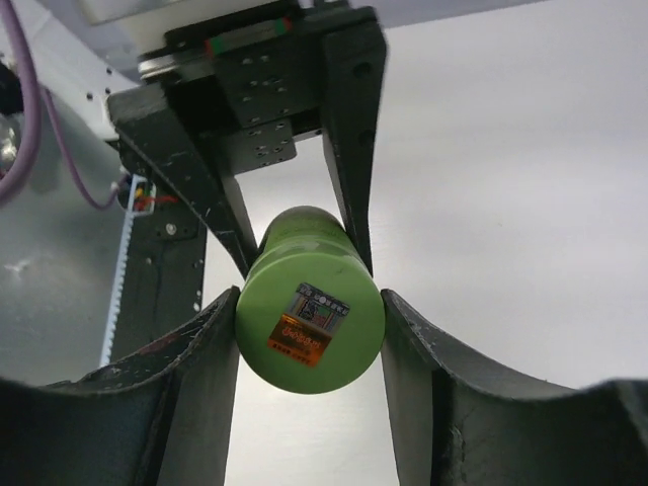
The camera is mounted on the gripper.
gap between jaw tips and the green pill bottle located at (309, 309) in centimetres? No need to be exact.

2 cm

